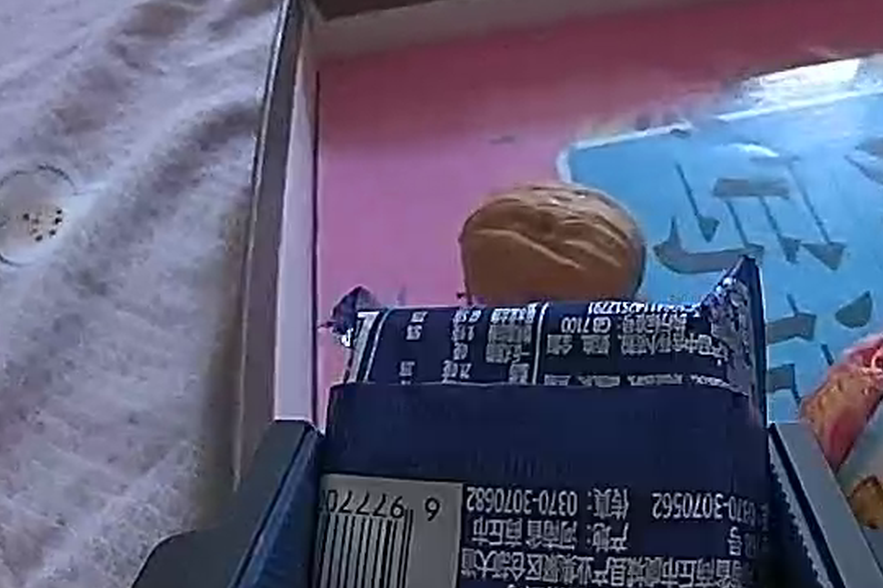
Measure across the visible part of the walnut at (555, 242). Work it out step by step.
Real size ~ 3.5 cm
Edges: (458, 247), (644, 239)
Size in pixels = sqrt((644 - 458)**2 + (247 - 239)**2) = 186 px
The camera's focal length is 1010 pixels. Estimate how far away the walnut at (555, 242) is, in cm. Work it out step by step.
Depth = focal length * real size / size in pixels = 1010 * 3.5 / 186 = 19.0 cm
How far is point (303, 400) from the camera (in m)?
0.182
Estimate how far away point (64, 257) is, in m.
0.218
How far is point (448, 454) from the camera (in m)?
0.107
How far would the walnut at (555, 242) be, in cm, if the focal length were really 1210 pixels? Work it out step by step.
Depth = focal length * real size / size in pixels = 1210 * 3.5 / 186 = 22.8 cm
